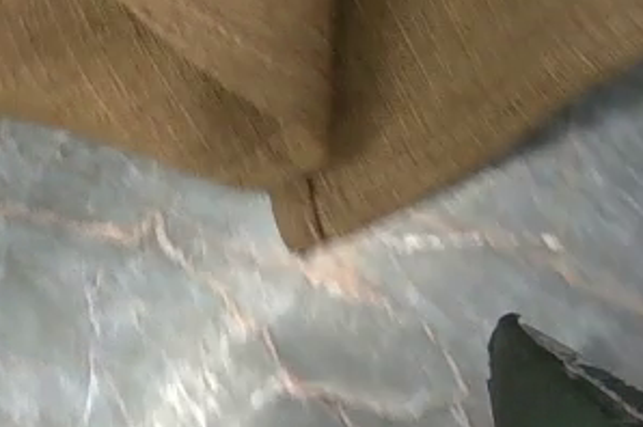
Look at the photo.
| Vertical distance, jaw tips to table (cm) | 5 |
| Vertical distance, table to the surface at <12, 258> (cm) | 0 |
